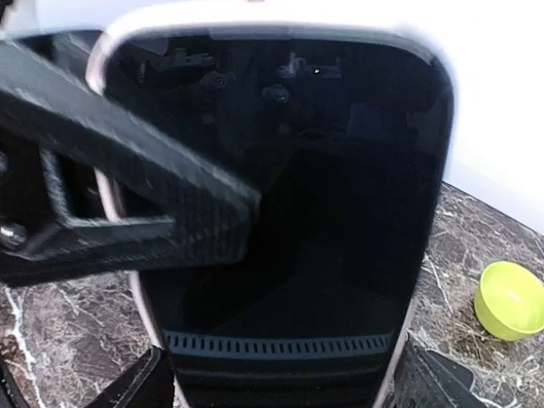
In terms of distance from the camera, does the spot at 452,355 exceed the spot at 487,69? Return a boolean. False
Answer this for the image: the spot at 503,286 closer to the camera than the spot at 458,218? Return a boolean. True
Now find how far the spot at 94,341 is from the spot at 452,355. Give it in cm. 40.9
